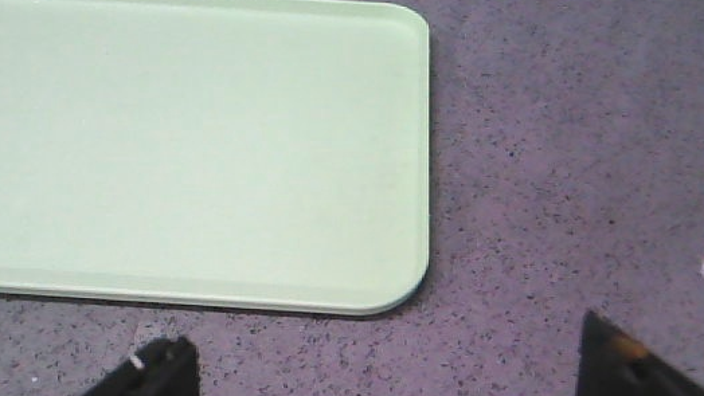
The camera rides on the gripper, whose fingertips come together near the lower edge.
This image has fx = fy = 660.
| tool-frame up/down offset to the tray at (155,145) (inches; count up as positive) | -1.3 |
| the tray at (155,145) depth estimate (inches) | 15.0 |
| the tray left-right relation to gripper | left |
